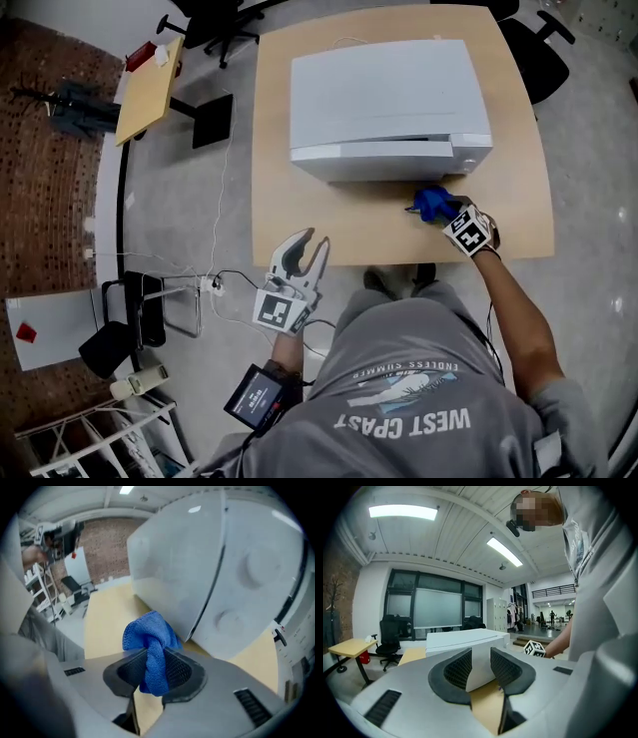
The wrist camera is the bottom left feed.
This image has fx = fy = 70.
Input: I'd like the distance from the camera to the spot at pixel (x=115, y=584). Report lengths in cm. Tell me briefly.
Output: Somewhere near 258 centimeters.
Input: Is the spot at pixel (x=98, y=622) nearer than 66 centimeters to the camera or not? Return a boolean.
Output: true
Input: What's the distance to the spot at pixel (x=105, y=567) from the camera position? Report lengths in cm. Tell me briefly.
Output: Depth: 208 centimeters.
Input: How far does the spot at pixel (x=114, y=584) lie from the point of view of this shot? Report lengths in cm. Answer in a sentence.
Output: Its depth is about 256 centimeters.
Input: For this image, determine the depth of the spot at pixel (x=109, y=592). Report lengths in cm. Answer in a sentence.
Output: It's about 48 centimeters away.
